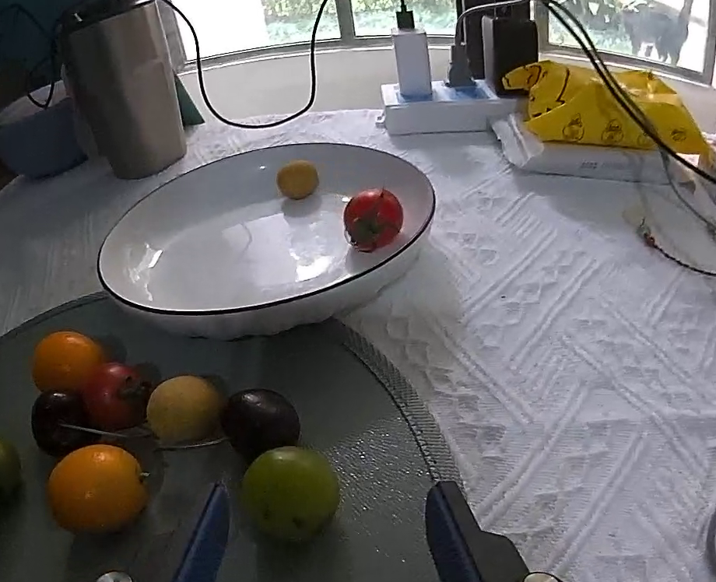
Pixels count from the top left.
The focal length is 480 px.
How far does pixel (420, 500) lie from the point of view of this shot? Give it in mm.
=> 143 mm
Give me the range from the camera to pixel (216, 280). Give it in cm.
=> 24.0 cm
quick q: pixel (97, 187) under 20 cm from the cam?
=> No
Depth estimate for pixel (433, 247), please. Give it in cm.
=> 25.2 cm
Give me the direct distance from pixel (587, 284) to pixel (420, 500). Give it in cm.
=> 13.9 cm
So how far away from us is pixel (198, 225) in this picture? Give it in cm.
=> 28.7 cm
